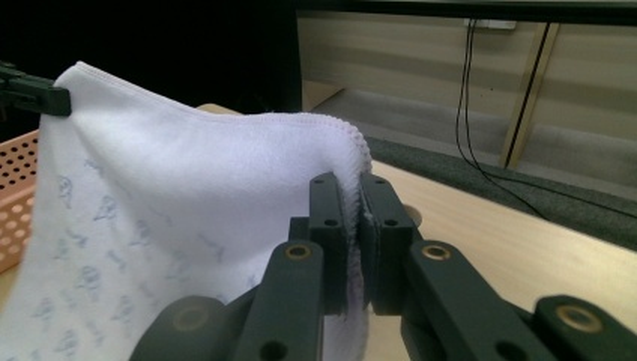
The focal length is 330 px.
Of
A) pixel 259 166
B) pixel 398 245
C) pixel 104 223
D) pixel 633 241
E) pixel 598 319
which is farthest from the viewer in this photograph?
pixel 633 241

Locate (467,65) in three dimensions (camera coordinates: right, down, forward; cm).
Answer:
(59.1, -45.1, 128.1)

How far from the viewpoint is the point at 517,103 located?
4.130ft

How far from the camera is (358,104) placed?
6.777 ft

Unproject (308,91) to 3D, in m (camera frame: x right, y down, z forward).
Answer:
(-0.057, -0.548, 2.015)

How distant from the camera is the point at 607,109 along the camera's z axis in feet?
3.644

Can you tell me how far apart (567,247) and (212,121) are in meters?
0.370

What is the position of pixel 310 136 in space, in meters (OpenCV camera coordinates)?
(-0.003, -0.019, 0.142)

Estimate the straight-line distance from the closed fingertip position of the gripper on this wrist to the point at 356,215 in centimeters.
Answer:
1.4

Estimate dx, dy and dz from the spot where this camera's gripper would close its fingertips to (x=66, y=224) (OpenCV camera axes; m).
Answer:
(-0.209, 0.029, 0.146)

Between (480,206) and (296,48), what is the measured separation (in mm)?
1150

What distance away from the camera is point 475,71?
1.277m

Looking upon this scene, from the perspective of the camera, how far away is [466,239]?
361 mm

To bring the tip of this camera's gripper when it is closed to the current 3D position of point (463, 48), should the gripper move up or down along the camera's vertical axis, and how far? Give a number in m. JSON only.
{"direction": "up", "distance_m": 0.514}

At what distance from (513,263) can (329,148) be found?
0.294 m

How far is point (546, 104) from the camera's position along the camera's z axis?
1206 millimetres

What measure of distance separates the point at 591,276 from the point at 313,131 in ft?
1.092

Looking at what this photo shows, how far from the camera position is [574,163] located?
139.6 centimetres

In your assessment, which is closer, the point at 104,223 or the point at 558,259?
the point at 104,223

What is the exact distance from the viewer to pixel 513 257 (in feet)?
1.103

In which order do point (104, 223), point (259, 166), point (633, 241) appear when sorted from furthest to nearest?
point (633, 241)
point (104, 223)
point (259, 166)

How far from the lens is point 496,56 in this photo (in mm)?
1203

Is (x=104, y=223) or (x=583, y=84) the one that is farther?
(x=583, y=84)

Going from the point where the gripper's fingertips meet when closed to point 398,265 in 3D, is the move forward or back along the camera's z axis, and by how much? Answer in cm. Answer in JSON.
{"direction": "back", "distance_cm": 3.4}

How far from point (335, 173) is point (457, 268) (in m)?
0.066

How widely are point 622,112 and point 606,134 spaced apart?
0.094 meters

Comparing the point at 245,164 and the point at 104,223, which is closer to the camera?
the point at 245,164
